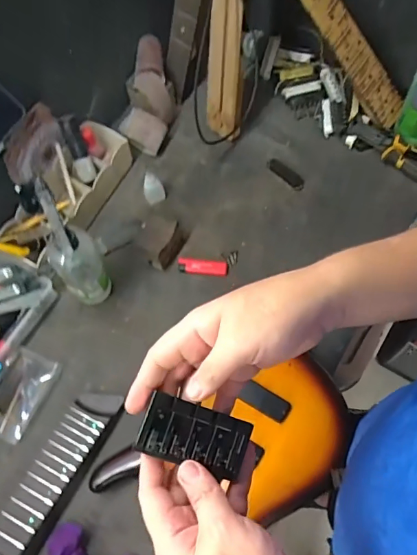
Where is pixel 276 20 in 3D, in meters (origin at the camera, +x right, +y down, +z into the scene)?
(0.125, -0.449, 0.870)

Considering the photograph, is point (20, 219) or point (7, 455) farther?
point (20, 219)

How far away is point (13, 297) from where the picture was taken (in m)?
0.741

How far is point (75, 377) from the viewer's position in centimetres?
69.7

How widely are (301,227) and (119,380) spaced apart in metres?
0.404

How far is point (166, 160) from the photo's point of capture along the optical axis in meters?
0.896

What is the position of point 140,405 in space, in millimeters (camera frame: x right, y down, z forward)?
(-56, 106, 351)

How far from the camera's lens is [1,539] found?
57.3cm

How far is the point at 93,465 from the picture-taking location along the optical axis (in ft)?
2.024

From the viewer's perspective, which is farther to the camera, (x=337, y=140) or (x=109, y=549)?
(x=337, y=140)

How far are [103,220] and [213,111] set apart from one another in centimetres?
28.7

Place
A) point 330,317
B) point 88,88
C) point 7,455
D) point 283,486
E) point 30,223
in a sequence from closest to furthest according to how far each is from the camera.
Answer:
point 330,317
point 283,486
point 7,455
point 30,223
point 88,88

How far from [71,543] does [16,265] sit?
1.437 ft

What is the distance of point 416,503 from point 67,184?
2.375 ft

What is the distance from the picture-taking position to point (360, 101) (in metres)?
0.835

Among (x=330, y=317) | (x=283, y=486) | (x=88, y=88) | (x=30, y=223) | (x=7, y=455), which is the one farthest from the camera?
(x=88, y=88)

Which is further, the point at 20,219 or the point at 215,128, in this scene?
the point at 215,128

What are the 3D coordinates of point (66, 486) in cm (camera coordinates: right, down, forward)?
(-20.5, 30.3, 60.4)

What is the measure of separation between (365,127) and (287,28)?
0.230 meters

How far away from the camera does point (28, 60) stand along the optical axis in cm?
76.7

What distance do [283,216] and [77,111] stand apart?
0.414 m

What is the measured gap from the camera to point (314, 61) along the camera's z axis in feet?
3.022

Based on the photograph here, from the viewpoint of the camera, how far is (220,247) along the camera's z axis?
0.786m
